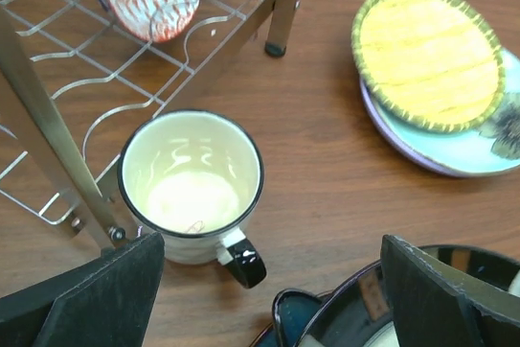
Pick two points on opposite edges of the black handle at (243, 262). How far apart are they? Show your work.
Physical span ≈ 3.0 cm
Opposite edges: (232, 245), (257, 284)
Span in pixels = √((257 - 232)² + (284 - 245)²) = 46 px
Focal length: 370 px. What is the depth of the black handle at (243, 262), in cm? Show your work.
Depth = focal length · physical span / span in pixels = 370 · 3.0 / 46 = 24.1 cm
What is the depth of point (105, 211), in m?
0.203
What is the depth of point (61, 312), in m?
0.081
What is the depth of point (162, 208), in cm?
29.3
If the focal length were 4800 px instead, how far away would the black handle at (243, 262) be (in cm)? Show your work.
Depth = focal length · physical span / span in pixels = 4800 · 3.0 / 46 = 313.0 cm
